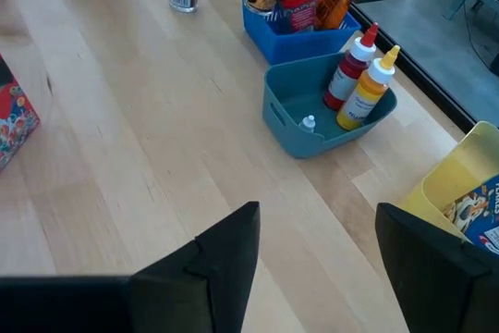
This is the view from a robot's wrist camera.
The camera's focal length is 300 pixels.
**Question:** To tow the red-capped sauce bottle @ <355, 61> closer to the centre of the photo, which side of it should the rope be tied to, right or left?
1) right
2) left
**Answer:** 2)

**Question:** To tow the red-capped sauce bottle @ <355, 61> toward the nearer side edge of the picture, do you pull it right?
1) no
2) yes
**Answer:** 2)

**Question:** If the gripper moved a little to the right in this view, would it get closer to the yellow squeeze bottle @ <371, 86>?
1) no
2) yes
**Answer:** 2)

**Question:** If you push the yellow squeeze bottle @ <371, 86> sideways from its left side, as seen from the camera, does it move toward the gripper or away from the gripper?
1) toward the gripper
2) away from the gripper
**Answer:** 2)

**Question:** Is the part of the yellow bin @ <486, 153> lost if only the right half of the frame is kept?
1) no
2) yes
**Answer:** 1)

